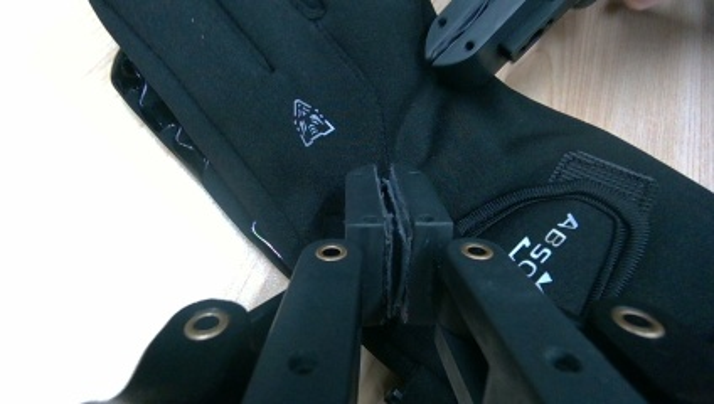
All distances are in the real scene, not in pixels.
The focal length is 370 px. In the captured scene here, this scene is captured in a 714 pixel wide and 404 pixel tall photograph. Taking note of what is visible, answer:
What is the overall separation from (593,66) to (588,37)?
0.065 feet

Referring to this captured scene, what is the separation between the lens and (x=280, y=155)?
101 mm

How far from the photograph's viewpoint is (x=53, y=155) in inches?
4.66

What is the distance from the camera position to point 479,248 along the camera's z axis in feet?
0.233

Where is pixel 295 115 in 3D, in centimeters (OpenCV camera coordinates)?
(-1.8, -2.5, 10.4)

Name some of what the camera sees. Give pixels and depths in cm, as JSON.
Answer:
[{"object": "glove", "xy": [278, 108], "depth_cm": 10.3}]

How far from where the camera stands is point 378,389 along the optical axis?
94mm

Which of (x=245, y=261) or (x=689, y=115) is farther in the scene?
(x=689, y=115)

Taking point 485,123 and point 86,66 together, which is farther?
point 86,66

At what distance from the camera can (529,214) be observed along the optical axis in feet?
0.323

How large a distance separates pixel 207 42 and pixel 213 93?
0.016 m

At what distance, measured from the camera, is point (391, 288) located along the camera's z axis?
8.5 cm

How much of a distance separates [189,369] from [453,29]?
0.374 feet

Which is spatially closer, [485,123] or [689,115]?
[485,123]

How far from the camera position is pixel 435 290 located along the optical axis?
0.260 feet

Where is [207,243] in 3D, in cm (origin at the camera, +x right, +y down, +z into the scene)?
(-4.6, 1.3, 11.3)

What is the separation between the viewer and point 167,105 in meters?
0.104

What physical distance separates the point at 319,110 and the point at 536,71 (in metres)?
0.114
